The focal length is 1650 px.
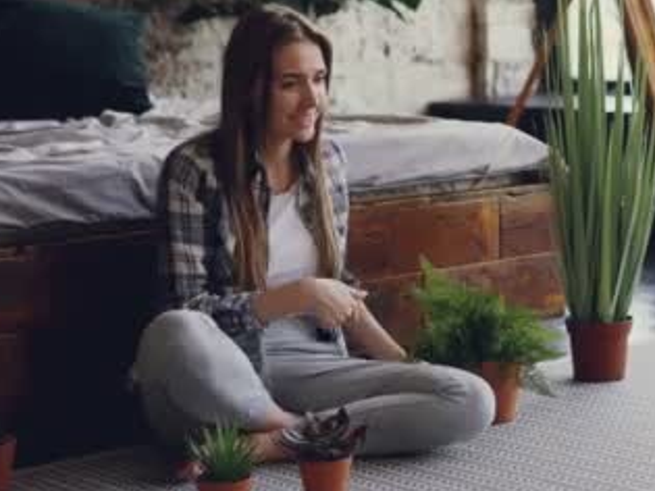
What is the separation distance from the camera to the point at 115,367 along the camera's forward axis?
3700 millimetres

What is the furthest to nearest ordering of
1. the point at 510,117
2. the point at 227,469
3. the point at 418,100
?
the point at 418,100, the point at 510,117, the point at 227,469

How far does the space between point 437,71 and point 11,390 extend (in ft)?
13.6

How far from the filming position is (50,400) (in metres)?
3.60

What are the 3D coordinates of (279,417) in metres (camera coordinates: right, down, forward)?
(-0.10, 0.34, 3.31)

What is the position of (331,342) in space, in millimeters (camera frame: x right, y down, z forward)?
(9, 208, 3544)

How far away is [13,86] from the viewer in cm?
496

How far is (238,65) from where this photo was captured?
3384mm

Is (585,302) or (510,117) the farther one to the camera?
(510,117)

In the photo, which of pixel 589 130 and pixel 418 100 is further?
pixel 418 100

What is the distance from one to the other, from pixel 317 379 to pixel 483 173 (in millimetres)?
1252

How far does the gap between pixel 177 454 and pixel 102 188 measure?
2.07 feet

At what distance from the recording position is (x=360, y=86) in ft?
23.2

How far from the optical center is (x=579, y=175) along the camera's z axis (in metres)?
3.94

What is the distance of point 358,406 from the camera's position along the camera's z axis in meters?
3.32

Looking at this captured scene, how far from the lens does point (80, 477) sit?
3404 mm

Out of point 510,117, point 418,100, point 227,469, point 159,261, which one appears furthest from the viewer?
point 418,100

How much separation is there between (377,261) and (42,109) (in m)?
1.32

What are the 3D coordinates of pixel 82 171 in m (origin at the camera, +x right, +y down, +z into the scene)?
(-0.54, -0.16, 3.68)

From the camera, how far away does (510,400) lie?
3644 millimetres

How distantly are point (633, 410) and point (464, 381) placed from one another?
0.56 meters

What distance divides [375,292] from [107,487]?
1091 millimetres

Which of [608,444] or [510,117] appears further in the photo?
[510,117]
